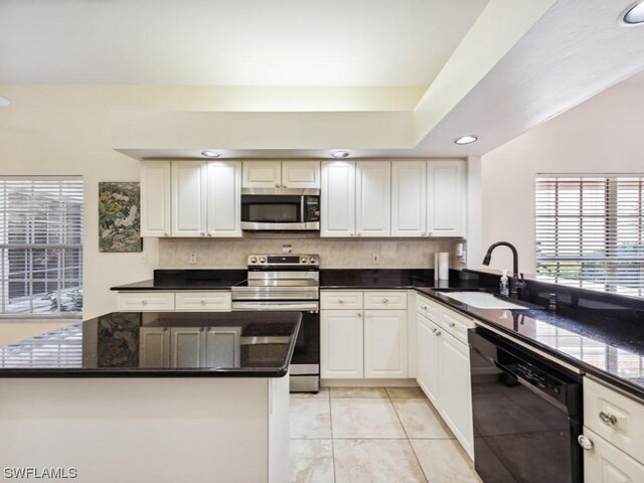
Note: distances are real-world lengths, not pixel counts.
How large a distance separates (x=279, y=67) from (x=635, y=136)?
3875 mm

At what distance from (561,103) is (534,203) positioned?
181cm

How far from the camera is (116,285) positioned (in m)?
3.34

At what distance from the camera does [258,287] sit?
2.87m

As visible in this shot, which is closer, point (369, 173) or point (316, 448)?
point (316, 448)

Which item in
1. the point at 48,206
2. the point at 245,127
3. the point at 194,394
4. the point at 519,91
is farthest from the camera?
the point at 48,206

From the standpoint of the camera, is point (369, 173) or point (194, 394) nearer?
point (194, 394)

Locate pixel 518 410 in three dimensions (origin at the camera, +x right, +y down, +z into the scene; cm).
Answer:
(85, 73, 132)

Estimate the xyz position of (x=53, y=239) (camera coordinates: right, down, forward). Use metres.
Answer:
(-2.92, -0.02, 3.33)

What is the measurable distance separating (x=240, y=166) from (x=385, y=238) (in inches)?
68.1

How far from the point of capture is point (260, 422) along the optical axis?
1068mm

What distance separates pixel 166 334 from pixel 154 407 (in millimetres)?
344

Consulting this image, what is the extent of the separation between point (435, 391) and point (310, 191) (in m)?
2.05

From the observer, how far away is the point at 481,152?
9.65ft

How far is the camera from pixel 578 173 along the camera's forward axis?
336cm

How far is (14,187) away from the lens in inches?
130

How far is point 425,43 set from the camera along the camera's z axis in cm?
254

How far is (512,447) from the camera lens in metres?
1.37

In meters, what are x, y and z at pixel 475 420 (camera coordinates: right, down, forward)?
(0.84, 0.98, 1.68)

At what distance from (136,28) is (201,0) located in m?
0.69

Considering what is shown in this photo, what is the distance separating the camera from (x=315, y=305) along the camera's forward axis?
286 cm

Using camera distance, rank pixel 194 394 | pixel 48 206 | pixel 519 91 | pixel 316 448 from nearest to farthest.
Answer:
pixel 194 394 < pixel 519 91 < pixel 316 448 < pixel 48 206

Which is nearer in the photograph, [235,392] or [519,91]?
[235,392]
